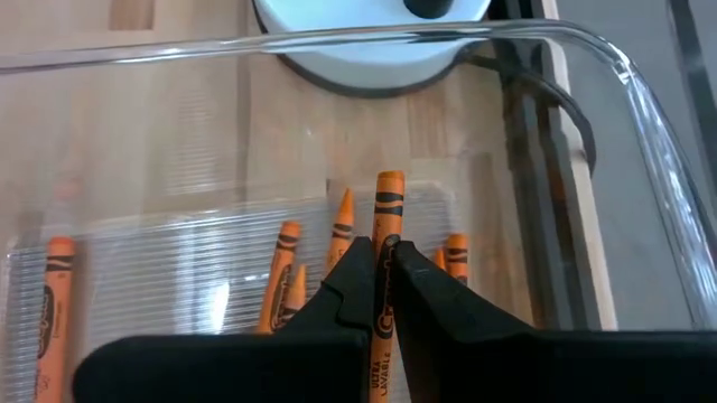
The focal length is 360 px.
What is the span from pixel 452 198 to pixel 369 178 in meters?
0.043

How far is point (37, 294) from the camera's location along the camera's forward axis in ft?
0.529

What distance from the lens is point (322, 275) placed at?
0.171 metres

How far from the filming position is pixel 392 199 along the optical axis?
0.106 metres

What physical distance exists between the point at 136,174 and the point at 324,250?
0.323 feet

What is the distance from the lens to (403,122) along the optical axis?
0.191m

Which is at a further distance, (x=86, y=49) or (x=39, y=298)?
(x=86, y=49)

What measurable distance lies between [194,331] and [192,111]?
0.107 metres

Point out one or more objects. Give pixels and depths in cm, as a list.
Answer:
- orange crayon (388, 213): 10.5 cm

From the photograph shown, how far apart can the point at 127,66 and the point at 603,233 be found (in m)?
0.250

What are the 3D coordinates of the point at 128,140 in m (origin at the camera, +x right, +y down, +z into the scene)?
(-0.112, -0.029, 0.179)

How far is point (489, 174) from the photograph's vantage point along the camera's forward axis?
187 mm

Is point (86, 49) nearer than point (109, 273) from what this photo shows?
No

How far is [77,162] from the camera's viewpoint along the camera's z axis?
175mm

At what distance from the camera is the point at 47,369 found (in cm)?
15.0

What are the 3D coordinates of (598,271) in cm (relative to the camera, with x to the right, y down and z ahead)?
(11.0, 3.3, 16.4)

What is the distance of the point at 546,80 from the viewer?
0.181 metres
